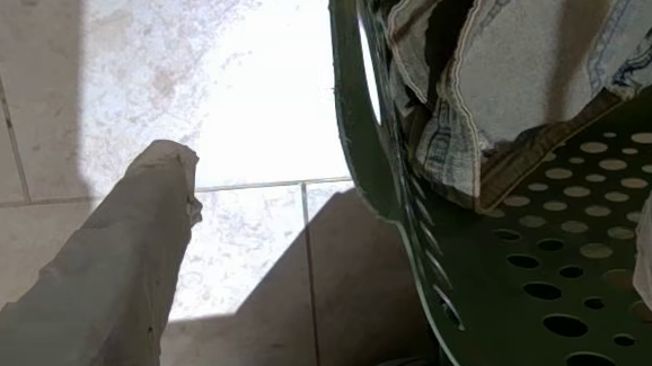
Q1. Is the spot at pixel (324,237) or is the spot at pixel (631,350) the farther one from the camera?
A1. spot at pixel (324,237)

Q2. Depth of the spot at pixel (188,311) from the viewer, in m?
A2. 0.595

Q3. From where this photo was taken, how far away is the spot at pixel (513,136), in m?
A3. 0.411

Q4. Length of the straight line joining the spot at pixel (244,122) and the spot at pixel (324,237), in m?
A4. 0.109

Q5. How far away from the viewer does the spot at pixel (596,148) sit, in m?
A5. 0.460

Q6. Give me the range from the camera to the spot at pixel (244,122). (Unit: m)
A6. 0.545

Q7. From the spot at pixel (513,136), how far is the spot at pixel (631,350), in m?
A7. 0.153

